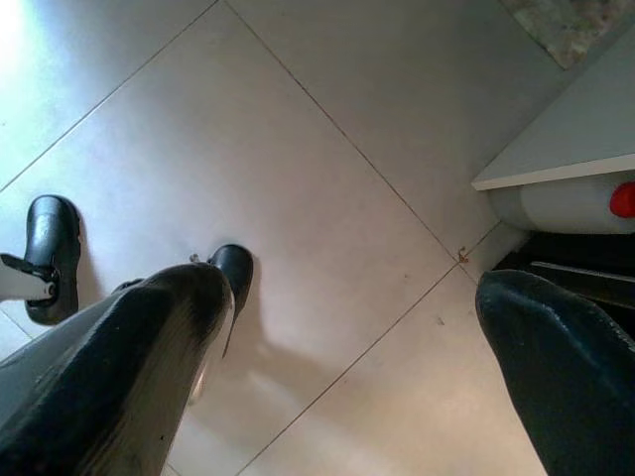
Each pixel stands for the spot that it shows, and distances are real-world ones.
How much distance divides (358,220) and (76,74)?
0.475m

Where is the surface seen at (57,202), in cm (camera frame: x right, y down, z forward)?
(-38.3, -4.6, 58.9)

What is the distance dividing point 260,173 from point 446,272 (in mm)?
341

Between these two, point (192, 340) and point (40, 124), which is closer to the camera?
point (192, 340)

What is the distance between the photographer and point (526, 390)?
0.265 ft

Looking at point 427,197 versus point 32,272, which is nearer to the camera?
point 32,272

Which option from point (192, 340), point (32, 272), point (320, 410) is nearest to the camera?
point (192, 340)

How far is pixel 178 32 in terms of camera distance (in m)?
0.599

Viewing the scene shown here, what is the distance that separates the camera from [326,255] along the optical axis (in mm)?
644

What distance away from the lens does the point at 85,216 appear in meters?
0.608

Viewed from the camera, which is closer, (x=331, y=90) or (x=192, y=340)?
(x=192, y=340)

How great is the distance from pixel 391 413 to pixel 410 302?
0.608ft

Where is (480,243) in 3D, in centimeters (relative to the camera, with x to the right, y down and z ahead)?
(27.1, 1.6, 66.8)

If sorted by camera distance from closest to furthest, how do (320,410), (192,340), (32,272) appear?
1. (192,340)
2. (32,272)
3. (320,410)

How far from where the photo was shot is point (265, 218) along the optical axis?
2.067ft

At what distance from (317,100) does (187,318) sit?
0.594m

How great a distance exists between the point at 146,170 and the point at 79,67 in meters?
0.175

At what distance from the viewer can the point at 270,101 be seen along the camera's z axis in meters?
0.621

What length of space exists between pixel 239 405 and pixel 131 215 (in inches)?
13.57

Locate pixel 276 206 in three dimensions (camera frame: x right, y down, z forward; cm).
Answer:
(-6.4, -4.2, 63.0)

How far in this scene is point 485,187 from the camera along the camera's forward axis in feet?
2.134

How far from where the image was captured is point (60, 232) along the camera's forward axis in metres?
0.580

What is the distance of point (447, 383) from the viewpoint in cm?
66.7
